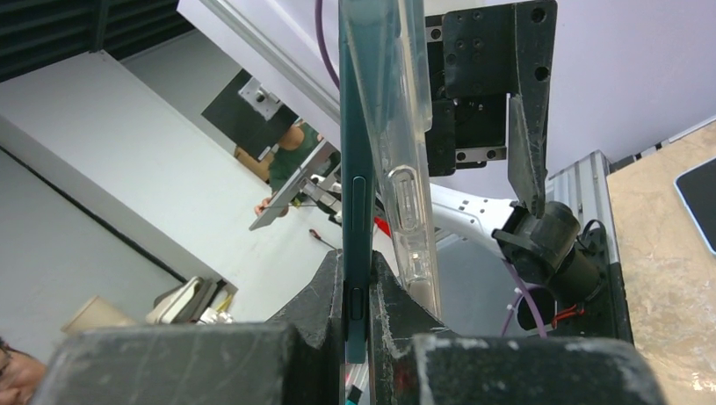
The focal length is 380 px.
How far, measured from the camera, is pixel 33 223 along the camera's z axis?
7.517 feet

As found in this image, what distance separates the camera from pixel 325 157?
127.8 centimetres

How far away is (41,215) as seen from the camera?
2337mm

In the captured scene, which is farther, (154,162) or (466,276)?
(154,162)

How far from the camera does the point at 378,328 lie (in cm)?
7.4

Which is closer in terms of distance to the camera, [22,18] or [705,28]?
[705,28]

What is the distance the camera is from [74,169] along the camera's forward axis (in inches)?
92.83

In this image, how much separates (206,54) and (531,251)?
3.78 meters

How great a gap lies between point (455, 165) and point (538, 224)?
237 mm

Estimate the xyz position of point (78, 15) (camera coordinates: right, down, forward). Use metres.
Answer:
(-1.875, -1.256, 2.572)

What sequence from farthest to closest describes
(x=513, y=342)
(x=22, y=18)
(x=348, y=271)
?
(x=22, y=18)
(x=348, y=271)
(x=513, y=342)

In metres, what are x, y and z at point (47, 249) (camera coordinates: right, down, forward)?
(-1.863, 0.284, 2.266)

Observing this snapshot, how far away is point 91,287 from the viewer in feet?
7.55

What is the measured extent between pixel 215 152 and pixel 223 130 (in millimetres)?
1982

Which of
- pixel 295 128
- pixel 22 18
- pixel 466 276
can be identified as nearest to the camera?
pixel 466 276

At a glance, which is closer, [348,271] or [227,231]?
[348,271]

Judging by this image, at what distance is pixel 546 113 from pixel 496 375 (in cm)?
19.9

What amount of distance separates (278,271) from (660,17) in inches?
104.28

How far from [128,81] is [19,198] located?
1104 mm

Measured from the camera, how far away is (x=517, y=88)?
0.22 meters

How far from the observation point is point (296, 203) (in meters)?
3.25

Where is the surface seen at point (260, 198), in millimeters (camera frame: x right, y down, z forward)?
(-780, -27, 3060)

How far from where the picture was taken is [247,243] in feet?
9.17
